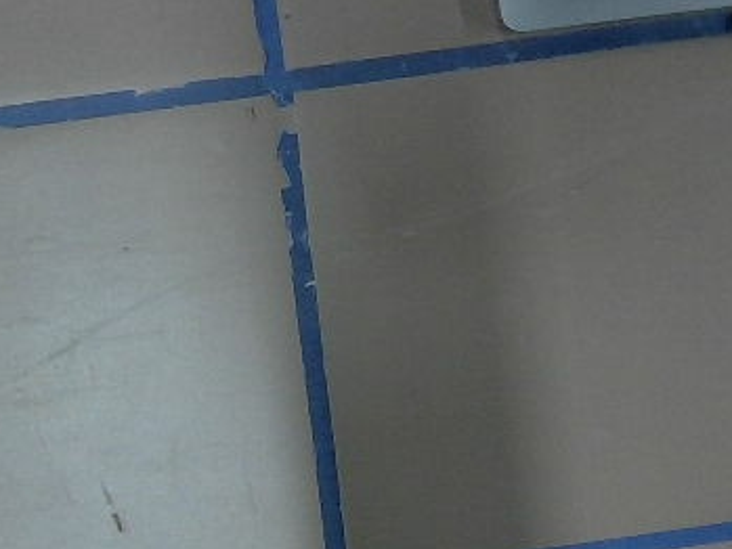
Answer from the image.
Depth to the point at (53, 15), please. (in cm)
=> ~42.0 cm
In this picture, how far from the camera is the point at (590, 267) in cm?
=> ~46.0 cm
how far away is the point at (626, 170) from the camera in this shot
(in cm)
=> ~45.5 cm
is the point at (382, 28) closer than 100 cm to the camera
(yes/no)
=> yes
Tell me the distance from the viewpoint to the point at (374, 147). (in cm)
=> ~44.2 cm
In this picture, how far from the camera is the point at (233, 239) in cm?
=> ~44.1 cm
